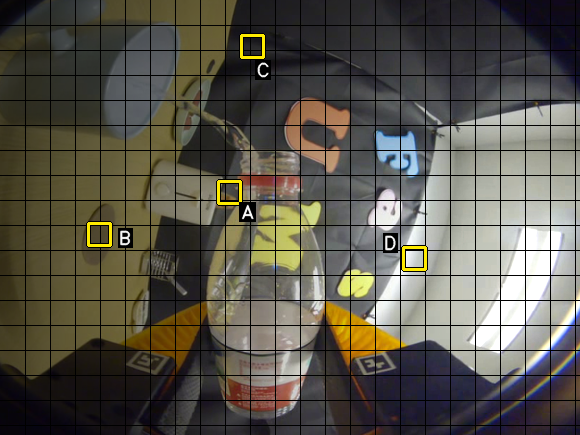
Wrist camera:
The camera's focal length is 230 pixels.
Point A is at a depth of 0.820 m.
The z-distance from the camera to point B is 0.251 m.
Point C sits 0.674 m from the camera.
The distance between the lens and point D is 1.571 m.
